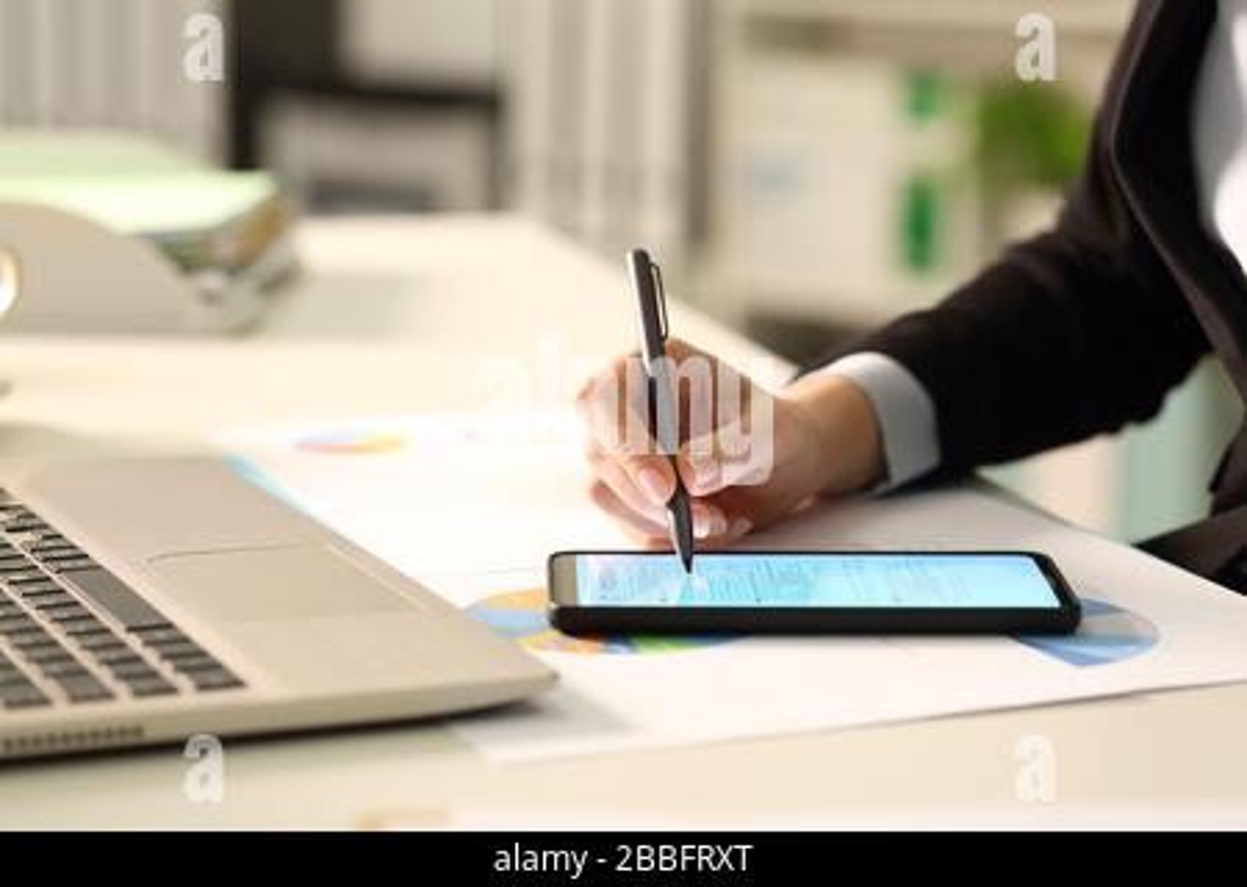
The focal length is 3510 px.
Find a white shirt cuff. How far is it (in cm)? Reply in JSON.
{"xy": [896, 414], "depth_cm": 121.2}
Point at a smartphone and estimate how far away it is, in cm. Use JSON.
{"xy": [810, 591], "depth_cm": 104.4}
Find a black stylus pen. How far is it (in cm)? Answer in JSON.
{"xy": [660, 389], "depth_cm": 109.6}
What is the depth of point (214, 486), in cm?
114.8
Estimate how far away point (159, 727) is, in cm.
91.6
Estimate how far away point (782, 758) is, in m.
0.94
